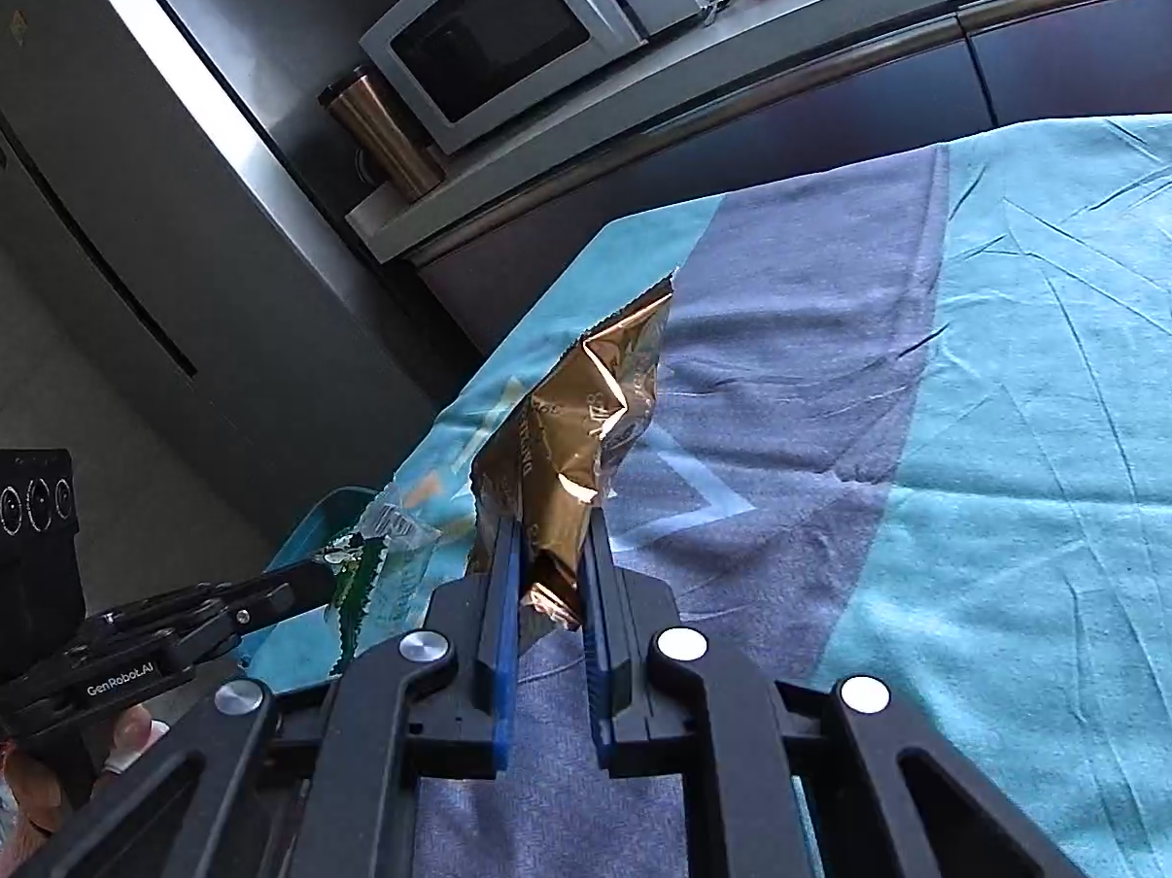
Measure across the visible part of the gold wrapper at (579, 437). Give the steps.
Physical span ≈ 2.7 cm
Edge pixels: (510, 413), (625, 454)
Span in the image = √((625 - 510)² + (454 - 413)²) = 122 px
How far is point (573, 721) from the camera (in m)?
0.17
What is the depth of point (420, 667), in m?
0.07
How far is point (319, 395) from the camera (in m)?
0.89
